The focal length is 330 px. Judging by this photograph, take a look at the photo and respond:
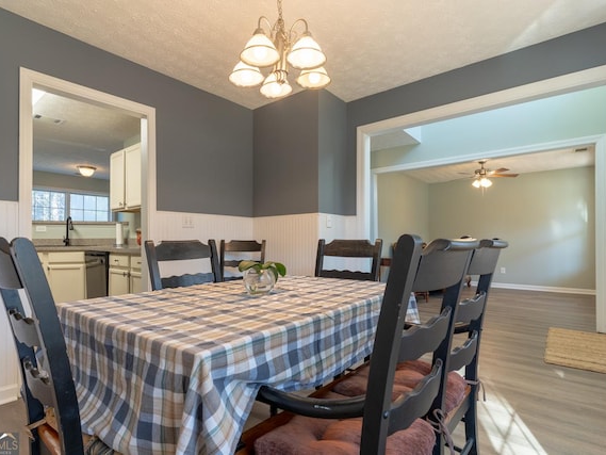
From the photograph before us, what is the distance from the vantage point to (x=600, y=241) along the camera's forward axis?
3.88 metres

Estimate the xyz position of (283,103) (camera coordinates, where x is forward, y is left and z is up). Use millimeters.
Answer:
(3423, 200, 1270)

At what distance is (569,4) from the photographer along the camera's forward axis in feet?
6.82

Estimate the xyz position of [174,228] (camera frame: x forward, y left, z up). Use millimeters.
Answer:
(2936, 1150, -9)

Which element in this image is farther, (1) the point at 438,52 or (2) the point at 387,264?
(2) the point at 387,264

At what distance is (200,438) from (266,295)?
74 cm

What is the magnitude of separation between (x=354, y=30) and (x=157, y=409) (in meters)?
2.45

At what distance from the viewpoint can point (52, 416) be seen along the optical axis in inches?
38.5

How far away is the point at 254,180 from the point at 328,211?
38.2 inches

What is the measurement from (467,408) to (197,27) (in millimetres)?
2592

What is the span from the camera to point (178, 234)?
2.96 m

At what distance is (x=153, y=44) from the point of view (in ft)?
7.90

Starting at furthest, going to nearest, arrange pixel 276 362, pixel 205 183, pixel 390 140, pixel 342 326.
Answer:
pixel 390 140, pixel 205 183, pixel 342 326, pixel 276 362

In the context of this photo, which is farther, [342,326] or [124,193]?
[124,193]

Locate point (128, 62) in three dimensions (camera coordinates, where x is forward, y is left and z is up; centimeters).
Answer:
(263, 140, 132)

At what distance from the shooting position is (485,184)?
6113 mm

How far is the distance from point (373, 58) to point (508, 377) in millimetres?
2580

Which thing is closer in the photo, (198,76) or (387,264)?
(198,76)

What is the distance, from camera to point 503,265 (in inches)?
281

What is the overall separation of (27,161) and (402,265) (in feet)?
8.33

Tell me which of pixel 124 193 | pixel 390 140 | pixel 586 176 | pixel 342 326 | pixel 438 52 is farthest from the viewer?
pixel 586 176

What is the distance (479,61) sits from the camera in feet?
8.91

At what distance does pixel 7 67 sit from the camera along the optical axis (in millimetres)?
2039
